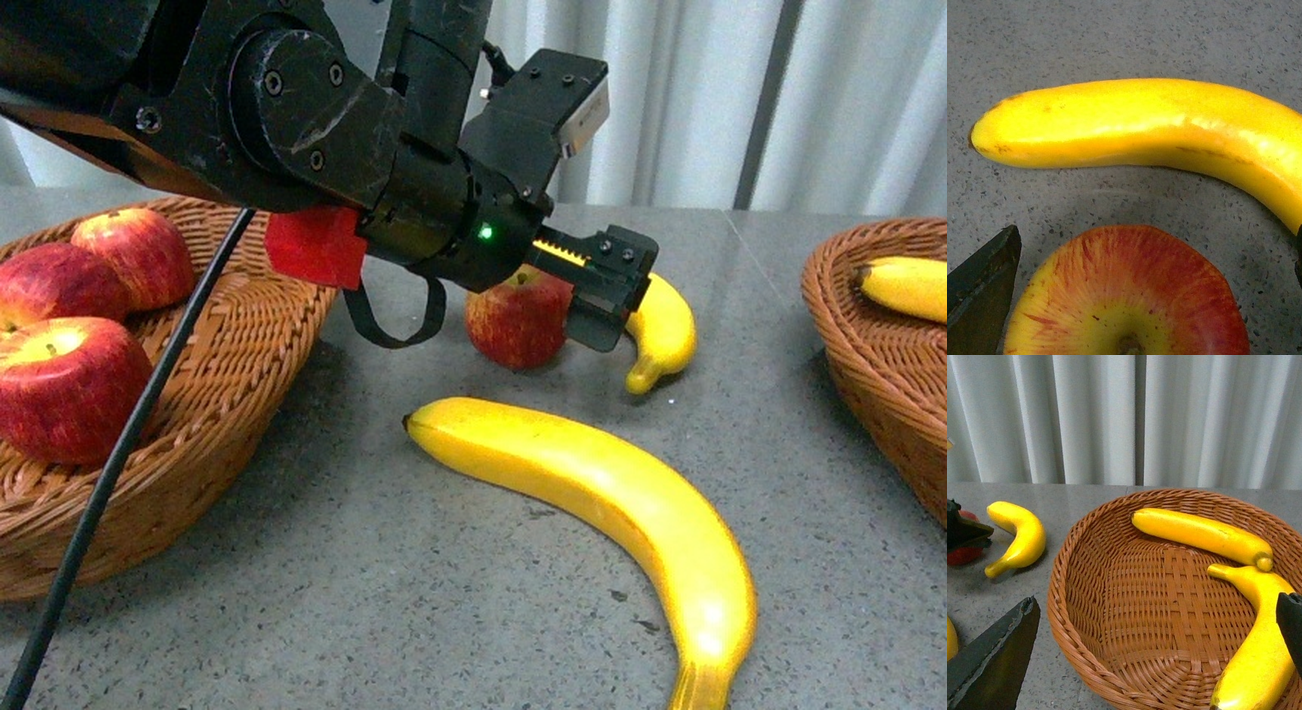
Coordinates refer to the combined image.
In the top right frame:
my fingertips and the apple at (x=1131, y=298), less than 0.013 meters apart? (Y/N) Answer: N
